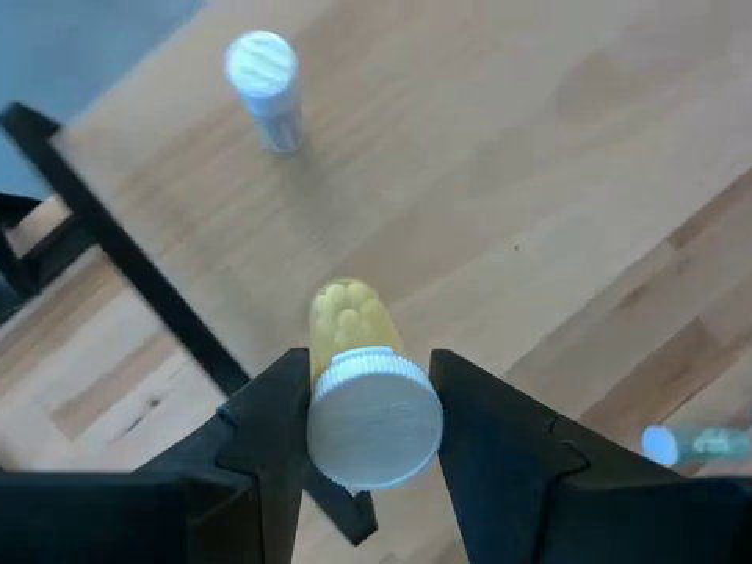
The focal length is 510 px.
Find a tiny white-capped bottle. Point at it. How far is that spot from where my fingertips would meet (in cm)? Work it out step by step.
Where the fingertips would meet: pixel (379, 375), depth ~ 11.0 cm
Tiny white-capped bottle: pixel (263, 74), depth ~ 13.6 cm
Ahead = object depth - fingertip depth = 13.6 - 11.0 = 2.6 cm
Right of the fingertips ~ -2.8 cm
Down from the fingertips ~ -7.6 cm
Straight-line distance = sqrt(ahead**2 + right**2 + down**2) = sqrt(2.6**2 + (-2.8)**2 + (-7.6)**2) = 8.5 cm
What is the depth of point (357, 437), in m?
0.09
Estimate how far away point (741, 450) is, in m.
0.35
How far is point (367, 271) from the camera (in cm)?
20.9
